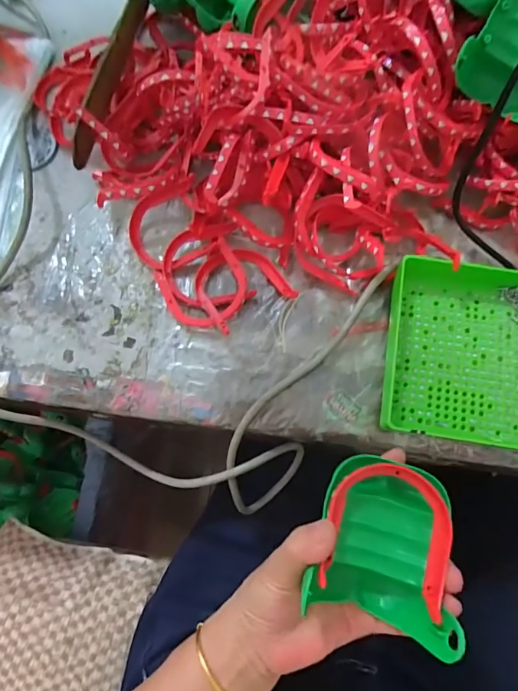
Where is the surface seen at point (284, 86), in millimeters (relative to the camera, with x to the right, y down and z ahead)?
(21, -211, 354)

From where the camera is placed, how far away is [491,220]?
1.339ft

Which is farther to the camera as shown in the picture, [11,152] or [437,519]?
[11,152]

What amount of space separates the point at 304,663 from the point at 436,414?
203 mm

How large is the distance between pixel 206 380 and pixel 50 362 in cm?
13.8

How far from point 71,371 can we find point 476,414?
34.4 centimetres

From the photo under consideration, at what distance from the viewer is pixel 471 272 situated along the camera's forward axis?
1.268 feet

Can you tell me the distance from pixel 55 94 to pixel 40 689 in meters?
0.60

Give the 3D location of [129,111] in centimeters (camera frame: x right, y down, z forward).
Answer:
(-12.6, -22.8, 42.2)

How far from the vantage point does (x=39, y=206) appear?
421 millimetres

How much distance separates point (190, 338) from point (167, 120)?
205 millimetres

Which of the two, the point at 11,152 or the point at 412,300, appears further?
the point at 11,152

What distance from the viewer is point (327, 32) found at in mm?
374

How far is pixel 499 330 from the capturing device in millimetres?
374

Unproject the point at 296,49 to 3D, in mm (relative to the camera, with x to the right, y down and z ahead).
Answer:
(32, -252, 370)

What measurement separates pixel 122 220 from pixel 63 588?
1.306ft

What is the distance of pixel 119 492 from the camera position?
65.4cm

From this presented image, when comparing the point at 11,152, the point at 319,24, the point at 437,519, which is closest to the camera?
the point at 437,519

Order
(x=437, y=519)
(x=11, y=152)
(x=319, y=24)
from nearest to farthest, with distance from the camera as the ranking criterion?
1. (x=437, y=519)
2. (x=319, y=24)
3. (x=11, y=152)

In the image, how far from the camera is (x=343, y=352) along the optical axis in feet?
1.27

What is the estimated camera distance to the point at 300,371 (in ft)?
1.24

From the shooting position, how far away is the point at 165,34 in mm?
464

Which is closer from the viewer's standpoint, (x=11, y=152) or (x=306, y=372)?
(x=306, y=372)
